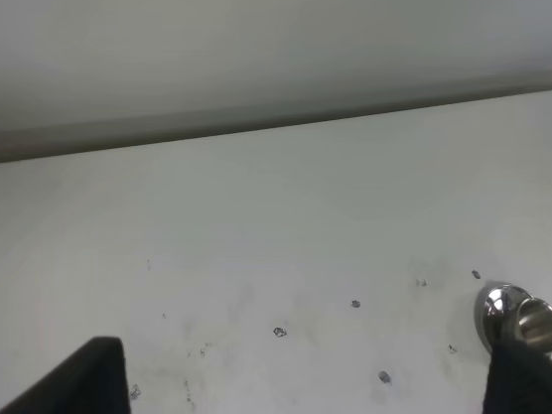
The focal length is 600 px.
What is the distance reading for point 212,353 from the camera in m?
0.50

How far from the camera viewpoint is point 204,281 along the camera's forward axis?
0.53m

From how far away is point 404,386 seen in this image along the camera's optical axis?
0.56m

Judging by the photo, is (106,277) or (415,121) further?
(415,121)

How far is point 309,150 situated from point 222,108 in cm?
13.4

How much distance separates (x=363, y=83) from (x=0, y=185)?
43.4 cm

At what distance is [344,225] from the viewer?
606 millimetres

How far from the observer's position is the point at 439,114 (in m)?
0.73

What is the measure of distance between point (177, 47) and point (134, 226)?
0.18 meters

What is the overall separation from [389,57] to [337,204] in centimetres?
20.6

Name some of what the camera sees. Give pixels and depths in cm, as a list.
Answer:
- table [269,218]: 57.9 cm

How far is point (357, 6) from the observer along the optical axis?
1.972ft

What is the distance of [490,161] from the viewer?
0.72 metres

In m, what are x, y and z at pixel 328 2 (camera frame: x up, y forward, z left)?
(0.197, 0.582, -0.050)

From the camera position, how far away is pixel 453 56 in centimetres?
74.5

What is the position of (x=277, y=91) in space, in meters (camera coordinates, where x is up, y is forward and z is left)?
(0.135, 0.706, -0.002)
